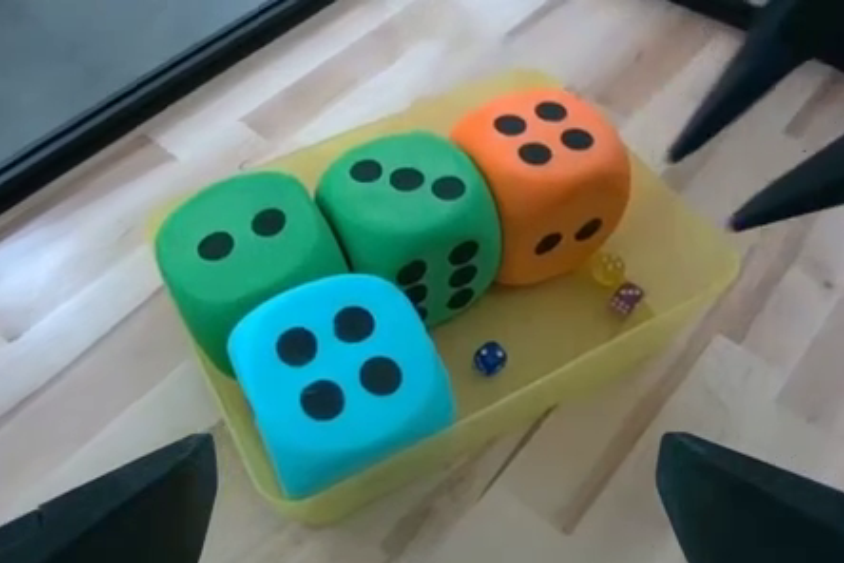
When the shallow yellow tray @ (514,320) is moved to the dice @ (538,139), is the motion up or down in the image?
up
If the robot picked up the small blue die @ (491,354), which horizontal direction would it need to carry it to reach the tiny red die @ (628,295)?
right
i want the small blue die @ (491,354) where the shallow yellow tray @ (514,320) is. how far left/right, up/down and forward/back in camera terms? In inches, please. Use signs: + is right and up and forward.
(1, 1, 1)
